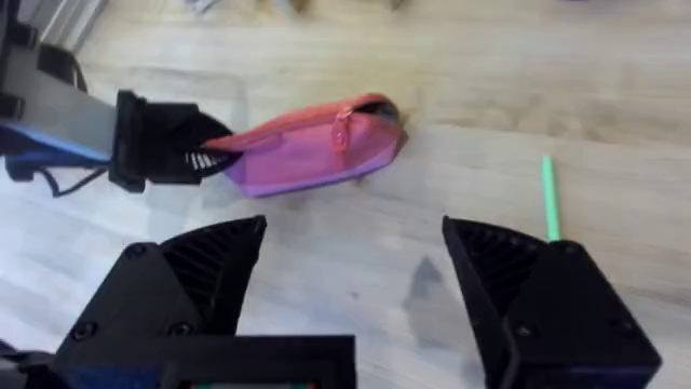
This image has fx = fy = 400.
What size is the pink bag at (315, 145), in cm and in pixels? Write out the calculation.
Real span ≈ 20.9 cm
Endpoints: (226, 168), (399, 125)
Span in pixels = √((399 − 226)² + (168 − 125)²) = 178 px
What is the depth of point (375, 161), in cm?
45.1
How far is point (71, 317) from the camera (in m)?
0.59
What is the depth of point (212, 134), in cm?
45.4
